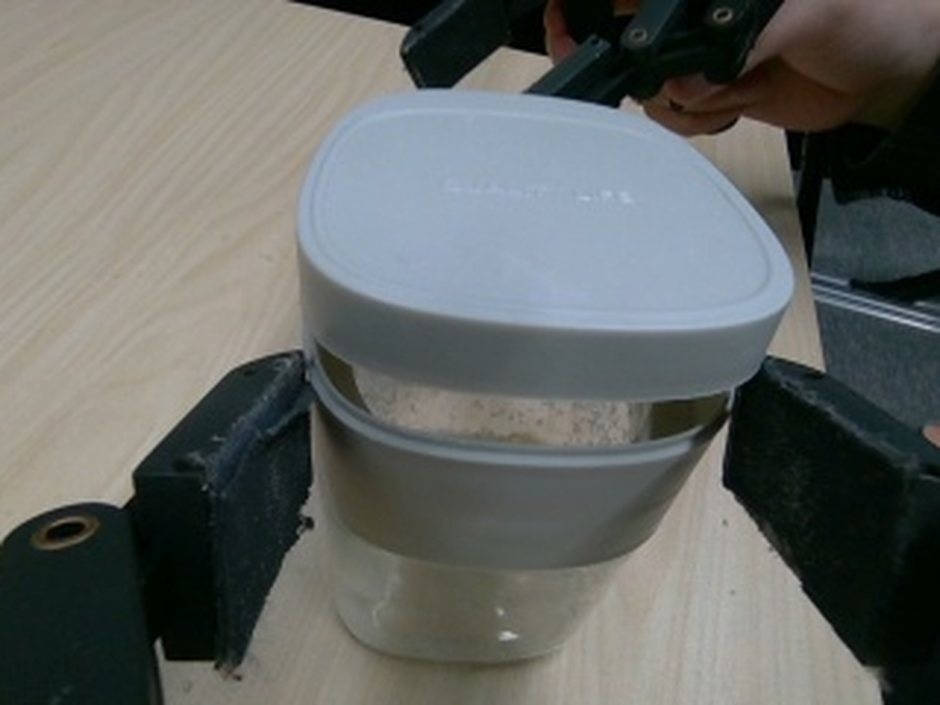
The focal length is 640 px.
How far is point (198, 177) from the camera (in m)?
0.296
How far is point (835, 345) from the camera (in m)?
1.196
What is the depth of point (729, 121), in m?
0.261
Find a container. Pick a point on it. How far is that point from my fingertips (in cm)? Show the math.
Where the fingertips would meet: pixel (519, 394), depth: about 11.4 cm
Container: pixel (547, 274), depth: about 7.7 cm
Forward = object depth - fingertip depth = 7.7 - 11.4 = -3.7 cm
Right of the fingertips: about 0.0 cm
Down from the fingertips: about -1.7 cm
Distance = sqrt(forward^2 + right^2 + down^2) = sqrt((-3.7)^2 + 0.0^2 + (-1.7)^2) = 4.1 cm
